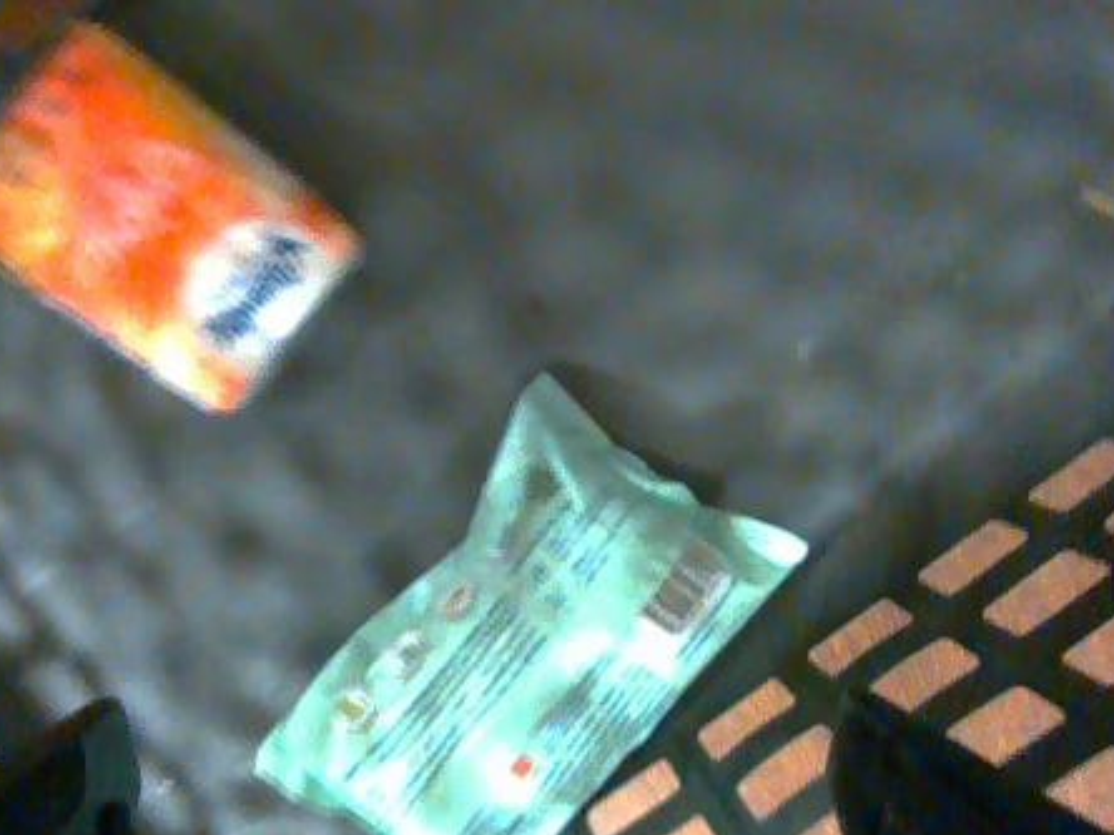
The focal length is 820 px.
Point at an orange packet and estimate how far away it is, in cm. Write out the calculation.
Position in the image: (154, 211)
Endpoints: (7, 113), (297, 332)
Span in pixels = √((297 - 7)² + (332 - 113)²) = 363 px
True span ≈ 7.6 cm
Depth = focal length × true span / span in pixels = 820 × 7.6 / 363 = 17.2 cm
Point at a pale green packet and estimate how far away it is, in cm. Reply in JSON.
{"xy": [525, 650], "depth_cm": 20.0}
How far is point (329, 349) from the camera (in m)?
0.210
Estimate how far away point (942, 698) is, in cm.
18.1
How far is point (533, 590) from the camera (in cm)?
20.2
